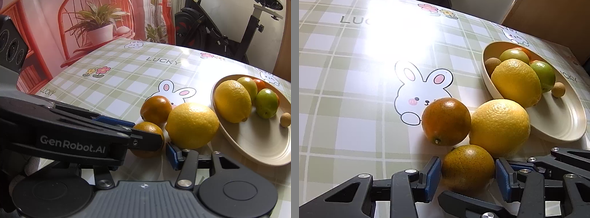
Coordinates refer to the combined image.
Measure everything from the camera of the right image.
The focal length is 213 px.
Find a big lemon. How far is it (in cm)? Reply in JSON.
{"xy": [499, 127], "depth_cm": 17.3}
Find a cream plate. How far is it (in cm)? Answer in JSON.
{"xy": [565, 118], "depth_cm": 30.8}
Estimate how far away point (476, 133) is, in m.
0.180
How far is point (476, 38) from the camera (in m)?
0.354
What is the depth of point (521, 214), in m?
0.064
